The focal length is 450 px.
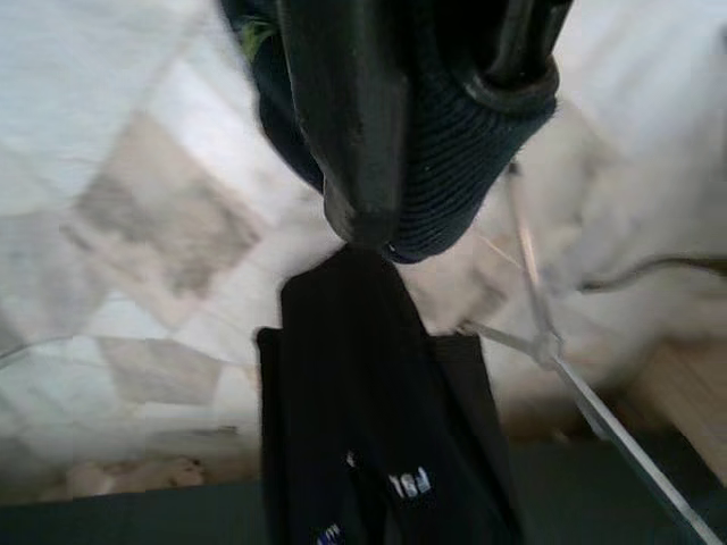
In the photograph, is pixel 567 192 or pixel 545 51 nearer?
pixel 545 51

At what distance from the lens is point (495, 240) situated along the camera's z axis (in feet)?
3.41

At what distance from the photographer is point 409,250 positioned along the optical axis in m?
0.09

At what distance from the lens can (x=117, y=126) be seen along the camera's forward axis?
30.79 inches

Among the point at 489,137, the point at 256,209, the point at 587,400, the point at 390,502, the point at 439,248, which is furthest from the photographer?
the point at 256,209

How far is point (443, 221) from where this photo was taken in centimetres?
7.5

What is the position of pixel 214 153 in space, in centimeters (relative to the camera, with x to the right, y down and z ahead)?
(-27.3, -23.2, 82.4)

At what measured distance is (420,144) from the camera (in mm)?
65

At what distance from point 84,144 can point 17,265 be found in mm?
304

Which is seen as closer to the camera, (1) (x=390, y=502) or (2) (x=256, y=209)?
(1) (x=390, y=502)

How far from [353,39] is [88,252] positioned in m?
1.00

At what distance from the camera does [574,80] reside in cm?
83.7

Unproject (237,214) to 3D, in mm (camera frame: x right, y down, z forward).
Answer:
(-250, -134, 900)

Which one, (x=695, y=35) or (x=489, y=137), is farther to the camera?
(x=695, y=35)

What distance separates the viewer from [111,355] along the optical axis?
3.576ft

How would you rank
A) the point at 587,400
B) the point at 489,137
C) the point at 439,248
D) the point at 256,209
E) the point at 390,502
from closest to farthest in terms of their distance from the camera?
the point at 489,137
the point at 439,248
the point at 390,502
the point at 587,400
the point at 256,209

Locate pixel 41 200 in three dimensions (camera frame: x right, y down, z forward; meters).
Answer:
(-0.598, -0.151, 0.838)

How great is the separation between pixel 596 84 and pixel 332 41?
3.140 ft

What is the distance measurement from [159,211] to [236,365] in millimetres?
471

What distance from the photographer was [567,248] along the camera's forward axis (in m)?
1.10

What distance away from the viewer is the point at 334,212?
84mm

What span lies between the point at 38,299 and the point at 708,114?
1.44 meters

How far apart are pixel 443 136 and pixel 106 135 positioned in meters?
0.89
